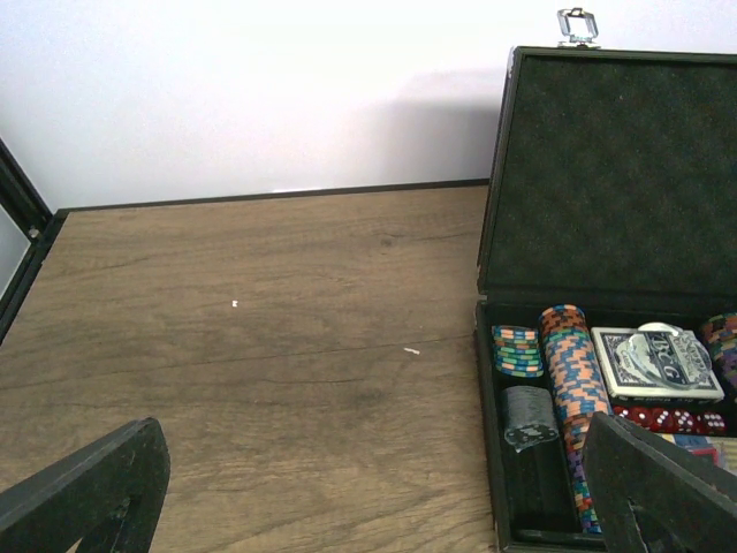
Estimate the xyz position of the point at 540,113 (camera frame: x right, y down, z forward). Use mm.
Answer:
(127, -127, 341)

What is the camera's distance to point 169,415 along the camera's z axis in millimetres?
373

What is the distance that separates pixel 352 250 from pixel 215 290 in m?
0.151

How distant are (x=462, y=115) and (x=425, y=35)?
0.107 m

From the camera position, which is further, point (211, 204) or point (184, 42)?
point (211, 204)

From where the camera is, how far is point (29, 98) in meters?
0.477

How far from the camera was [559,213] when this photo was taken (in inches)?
14.98

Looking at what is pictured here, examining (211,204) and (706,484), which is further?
(211,204)

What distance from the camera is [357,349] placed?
417 mm

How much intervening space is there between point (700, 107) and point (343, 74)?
13.13 inches

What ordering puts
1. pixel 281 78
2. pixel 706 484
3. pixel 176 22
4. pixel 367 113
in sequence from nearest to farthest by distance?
pixel 706 484 → pixel 176 22 → pixel 281 78 → pixel 367 113

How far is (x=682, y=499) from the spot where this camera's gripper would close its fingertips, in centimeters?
5.4

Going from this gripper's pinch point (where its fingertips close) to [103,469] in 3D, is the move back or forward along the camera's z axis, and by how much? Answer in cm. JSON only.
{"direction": "back", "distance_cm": 2.1}

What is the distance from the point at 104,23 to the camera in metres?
0.433

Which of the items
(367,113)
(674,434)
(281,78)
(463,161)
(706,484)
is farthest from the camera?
(463,161)

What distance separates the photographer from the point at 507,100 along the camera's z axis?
0.336m

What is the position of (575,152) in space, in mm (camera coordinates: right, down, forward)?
(160, -101, 355)

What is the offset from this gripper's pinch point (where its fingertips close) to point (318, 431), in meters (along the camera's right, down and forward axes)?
(-0.045, 0.088, 0.270)

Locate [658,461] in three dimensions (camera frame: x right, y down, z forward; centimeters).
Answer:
(4.5, 2.9, 7.1)

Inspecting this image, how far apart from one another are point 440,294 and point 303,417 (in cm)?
18.3

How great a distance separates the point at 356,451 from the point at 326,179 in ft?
1.163

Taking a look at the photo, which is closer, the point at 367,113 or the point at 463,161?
the point at 367,113

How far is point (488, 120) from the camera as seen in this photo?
548 mm

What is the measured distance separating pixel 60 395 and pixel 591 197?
0.481 metres

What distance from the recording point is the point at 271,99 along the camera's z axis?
1.653 feet

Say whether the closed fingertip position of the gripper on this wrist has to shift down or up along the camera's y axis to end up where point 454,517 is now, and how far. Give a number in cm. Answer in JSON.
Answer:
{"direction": "down", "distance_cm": 13.6}

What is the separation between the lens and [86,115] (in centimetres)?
49.6
